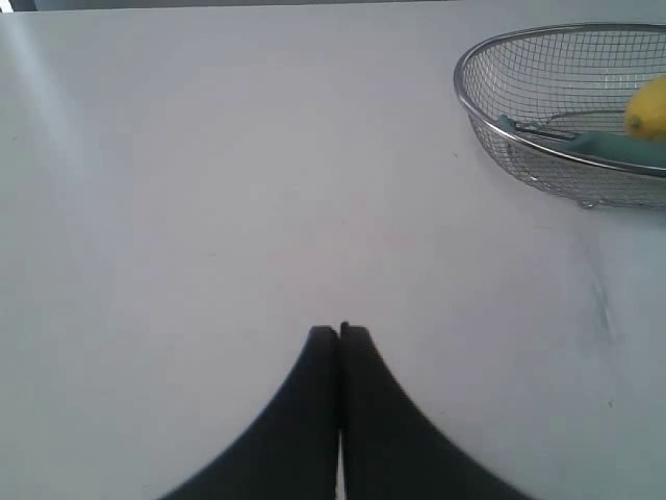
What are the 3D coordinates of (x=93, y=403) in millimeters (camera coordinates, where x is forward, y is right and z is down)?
(247, -114, 84)

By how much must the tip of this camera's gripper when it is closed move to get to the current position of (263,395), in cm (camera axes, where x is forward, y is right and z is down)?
(13.1, -3.5, 5.0)

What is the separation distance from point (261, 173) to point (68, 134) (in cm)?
17.8

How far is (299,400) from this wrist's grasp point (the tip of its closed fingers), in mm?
37

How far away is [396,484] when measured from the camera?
6.1 centimetres

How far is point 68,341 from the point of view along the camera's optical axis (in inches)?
10.82

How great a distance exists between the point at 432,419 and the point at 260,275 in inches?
5.10

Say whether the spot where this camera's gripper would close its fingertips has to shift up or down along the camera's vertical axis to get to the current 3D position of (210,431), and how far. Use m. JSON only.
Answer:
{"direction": "down", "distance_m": 0.062}

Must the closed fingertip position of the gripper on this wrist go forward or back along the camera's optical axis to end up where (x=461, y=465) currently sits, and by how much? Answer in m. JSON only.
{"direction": "back", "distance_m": 0.053}

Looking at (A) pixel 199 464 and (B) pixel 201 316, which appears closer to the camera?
(A) pixel 199 464

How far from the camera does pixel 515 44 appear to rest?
433 mm

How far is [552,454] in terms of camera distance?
0.230 m

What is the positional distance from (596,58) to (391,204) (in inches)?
9.13

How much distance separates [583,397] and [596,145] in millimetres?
208

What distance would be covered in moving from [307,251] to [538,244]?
0.494 ft

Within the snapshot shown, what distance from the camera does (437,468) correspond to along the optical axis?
6.5 centimetres

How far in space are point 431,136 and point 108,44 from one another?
39.7cm

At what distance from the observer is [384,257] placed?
32.5cm

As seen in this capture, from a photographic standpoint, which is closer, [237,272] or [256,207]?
[237,272]

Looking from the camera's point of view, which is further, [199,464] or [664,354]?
[664,354]

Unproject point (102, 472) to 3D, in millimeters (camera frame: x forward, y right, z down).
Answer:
(222, -98, 105)

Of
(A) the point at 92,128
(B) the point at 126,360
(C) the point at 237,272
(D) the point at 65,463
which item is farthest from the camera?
(A) the point at 92,128

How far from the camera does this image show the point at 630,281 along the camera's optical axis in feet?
1.022

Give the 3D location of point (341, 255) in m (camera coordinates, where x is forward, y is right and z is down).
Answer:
(0.326, 0.007, 0.018)

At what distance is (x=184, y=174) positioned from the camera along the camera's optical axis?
395 mm

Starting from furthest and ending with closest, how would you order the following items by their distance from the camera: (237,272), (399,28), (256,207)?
(399,28) > (256,207) > (237,272)

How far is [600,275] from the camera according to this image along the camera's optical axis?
0.315 meters
